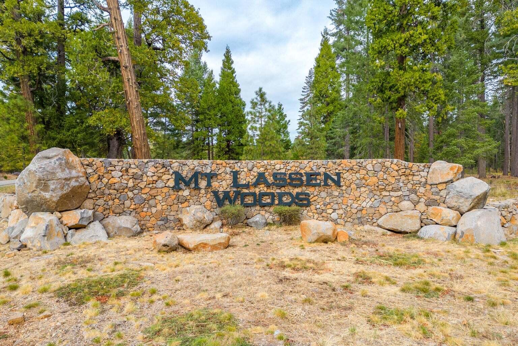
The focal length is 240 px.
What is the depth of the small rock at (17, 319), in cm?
300.4
